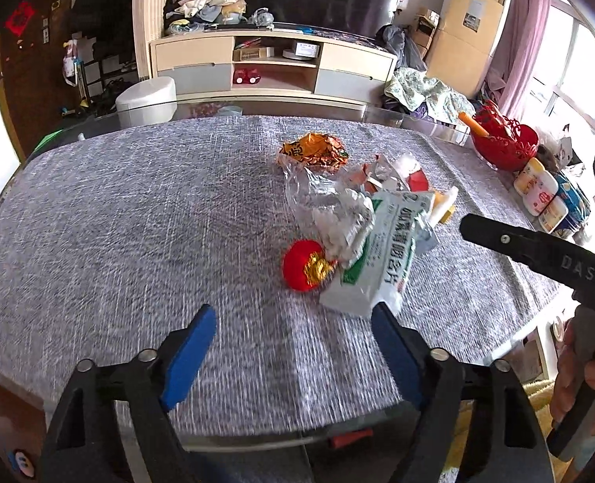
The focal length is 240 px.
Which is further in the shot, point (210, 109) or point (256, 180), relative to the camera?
point (210, 109)

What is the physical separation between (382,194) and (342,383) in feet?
0.509

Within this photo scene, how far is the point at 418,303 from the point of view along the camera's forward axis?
0.628ft

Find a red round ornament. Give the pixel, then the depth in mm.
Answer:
(301, 265), 165 mm

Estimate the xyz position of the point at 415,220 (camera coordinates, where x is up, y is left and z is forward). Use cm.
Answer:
(1.7, -9.3, 17.5)

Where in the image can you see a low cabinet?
(272, 69)

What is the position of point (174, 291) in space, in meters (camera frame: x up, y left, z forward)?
(-0.039, 0.095, 0.168)

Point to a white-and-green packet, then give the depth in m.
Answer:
(378, 253), 0.173 m

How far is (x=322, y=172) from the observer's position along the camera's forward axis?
23.8 centimetres

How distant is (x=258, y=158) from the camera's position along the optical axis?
279 millimetres

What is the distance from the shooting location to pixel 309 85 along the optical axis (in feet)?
4.400

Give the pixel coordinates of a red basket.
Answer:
(504, 143)

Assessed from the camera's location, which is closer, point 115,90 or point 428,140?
point 428,140

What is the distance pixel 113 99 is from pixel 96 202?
172.9cm

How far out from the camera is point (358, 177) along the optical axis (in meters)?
0.274

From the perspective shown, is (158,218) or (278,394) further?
(158,218)

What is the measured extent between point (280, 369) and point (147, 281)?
123mm

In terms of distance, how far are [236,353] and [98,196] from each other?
24.3 cm

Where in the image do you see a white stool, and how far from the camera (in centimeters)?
(146, 100), 79.0 centimeters

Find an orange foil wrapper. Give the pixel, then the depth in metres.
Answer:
(313, 151), 0.231 metres

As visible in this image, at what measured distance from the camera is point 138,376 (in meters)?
0.055

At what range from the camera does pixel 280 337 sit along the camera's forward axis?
0.524ft

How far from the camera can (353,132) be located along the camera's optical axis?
1.189ft
